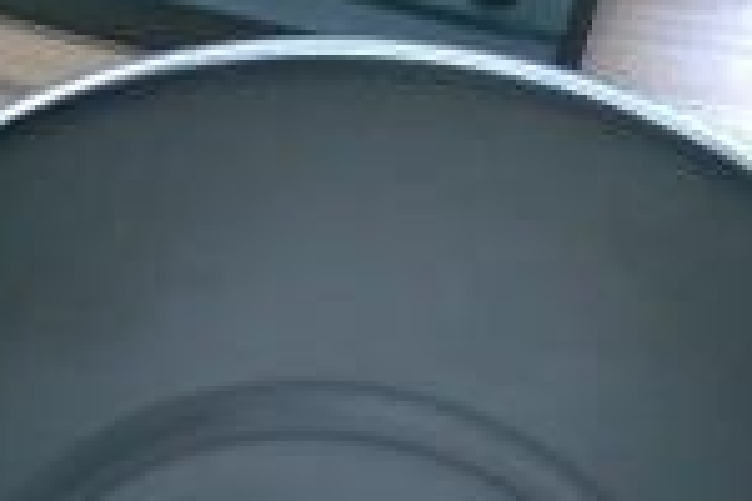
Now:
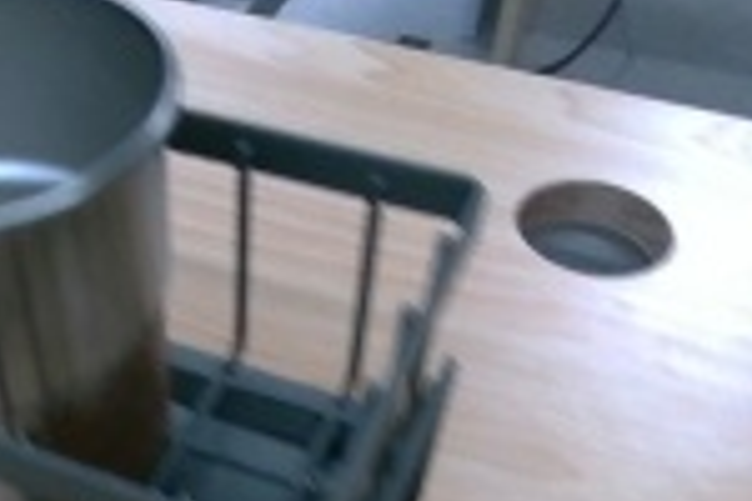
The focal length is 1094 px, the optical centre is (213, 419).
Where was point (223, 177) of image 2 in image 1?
out of view
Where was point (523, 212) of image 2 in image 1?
out of view
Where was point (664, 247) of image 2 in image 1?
out of view
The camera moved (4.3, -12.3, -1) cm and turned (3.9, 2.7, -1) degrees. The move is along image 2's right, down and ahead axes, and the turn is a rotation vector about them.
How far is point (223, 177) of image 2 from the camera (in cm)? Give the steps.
Match in image 1: out of view, so can't triangulate
Estimated depth: about 37.0 cm
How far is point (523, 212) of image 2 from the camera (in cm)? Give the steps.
Match in image 1: out of view, so can't triangulate
Estimated depth: about 36.1 cm
